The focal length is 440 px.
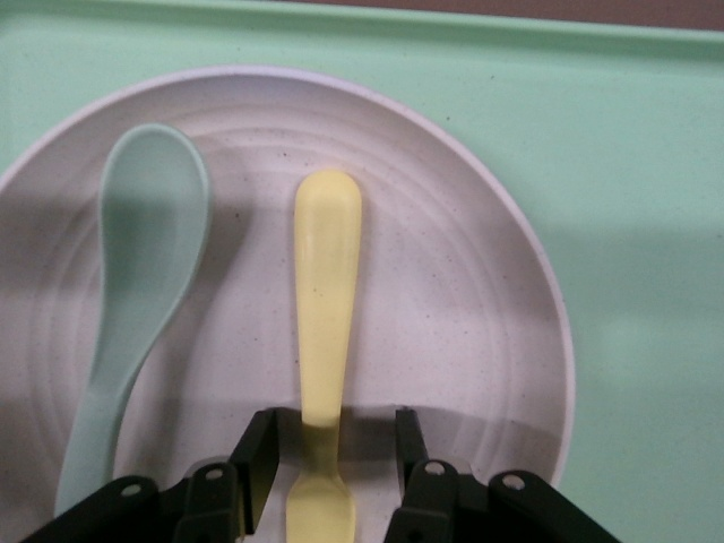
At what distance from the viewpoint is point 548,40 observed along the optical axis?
143 mm

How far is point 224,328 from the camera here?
154 mm

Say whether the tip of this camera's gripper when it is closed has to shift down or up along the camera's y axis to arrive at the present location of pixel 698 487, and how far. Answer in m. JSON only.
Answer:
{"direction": "down", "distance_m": 0.019}

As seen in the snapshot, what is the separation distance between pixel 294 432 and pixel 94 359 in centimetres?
7.0

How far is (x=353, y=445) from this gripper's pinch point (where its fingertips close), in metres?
0.010

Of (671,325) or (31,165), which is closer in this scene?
(31,165)

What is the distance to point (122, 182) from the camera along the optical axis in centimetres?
13.6

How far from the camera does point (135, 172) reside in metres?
0.136

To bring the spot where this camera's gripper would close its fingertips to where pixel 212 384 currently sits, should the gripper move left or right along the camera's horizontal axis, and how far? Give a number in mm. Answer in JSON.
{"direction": "left", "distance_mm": 44}

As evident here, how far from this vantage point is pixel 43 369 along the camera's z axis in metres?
0.151

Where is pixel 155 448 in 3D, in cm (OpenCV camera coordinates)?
(-7.6, 6.4, 15.9)

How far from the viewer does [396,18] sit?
0.140 metres

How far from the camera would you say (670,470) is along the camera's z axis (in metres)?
0.159

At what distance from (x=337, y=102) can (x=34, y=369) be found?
0.137m

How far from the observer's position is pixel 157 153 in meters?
0.136

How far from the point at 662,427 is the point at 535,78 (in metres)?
0.132

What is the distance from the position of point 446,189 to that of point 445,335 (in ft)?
0.165

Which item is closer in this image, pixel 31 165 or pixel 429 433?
pixel 31 165

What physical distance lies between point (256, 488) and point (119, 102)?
0.393ft

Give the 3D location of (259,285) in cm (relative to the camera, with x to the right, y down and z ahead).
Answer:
(-3.7, 0.4, 15.3)

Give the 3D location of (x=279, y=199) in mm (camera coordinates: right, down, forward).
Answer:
(-29, -25, 150)

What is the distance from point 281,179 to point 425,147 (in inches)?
1.95

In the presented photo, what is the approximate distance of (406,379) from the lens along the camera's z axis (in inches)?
6.11

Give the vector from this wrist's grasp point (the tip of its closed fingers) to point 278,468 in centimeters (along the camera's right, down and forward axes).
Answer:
(-2.0, 1.1, -0.6)
